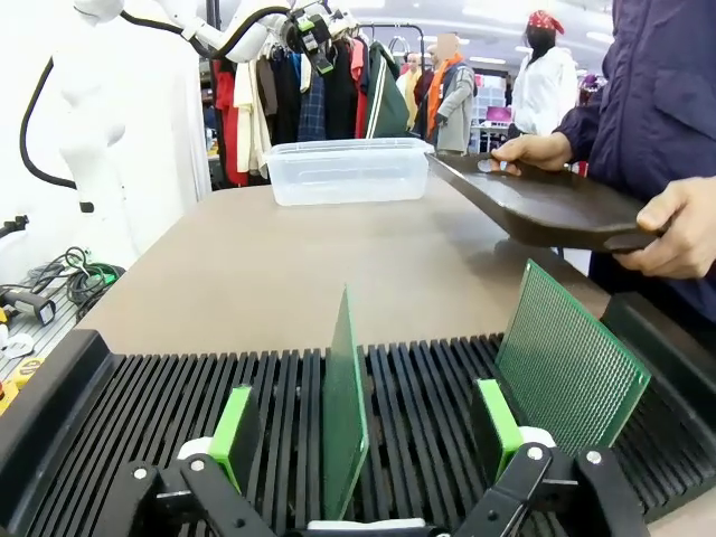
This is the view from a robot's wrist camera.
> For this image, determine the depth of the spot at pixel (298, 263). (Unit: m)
I'd say 0.497 m.
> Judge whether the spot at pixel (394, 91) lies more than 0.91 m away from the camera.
yes
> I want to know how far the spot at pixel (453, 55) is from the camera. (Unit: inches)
Close to 114.6 in.
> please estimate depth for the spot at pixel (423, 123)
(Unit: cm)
About 337.1 cm.
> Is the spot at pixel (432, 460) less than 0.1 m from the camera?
no
